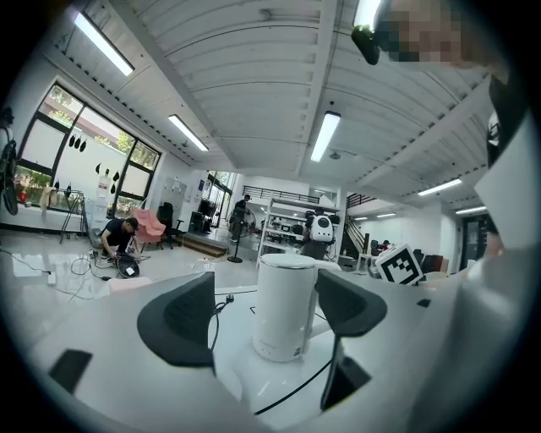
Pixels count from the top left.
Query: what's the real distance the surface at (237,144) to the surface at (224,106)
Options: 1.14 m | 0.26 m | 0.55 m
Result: 1.14 m
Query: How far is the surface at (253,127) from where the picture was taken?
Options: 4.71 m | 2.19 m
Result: 2.19 m
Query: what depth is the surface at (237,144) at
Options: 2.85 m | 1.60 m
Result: 2.85 m
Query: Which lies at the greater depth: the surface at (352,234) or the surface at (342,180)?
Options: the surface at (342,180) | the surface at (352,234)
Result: the surface at (352,234)
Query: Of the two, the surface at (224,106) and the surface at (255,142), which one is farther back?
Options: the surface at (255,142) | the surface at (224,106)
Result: the surface at (255,142)
